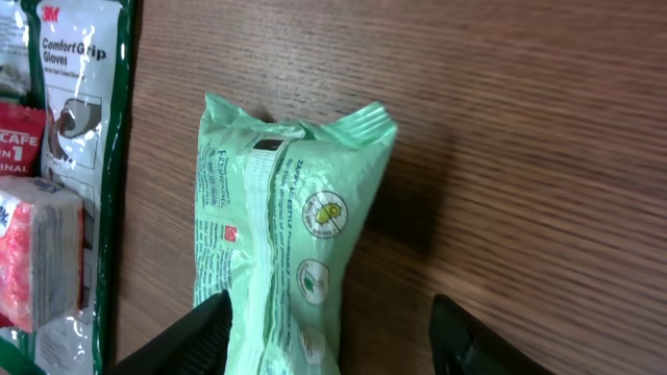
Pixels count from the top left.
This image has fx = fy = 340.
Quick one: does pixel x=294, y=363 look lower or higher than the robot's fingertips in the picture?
In the picture, pixel x=294, y=363 appears lower than the robot's fingertips.
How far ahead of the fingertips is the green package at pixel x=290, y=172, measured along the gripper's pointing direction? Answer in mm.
15 millimetres.
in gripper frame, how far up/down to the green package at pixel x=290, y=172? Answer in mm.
It's 35 millimetres up in the gripper's frame.
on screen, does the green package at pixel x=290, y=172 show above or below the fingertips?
The green package at pixel x=290, y=172 appears above the fingertips in the photo.
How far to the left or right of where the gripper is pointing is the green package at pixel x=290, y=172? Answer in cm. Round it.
1 centimetre to the left.
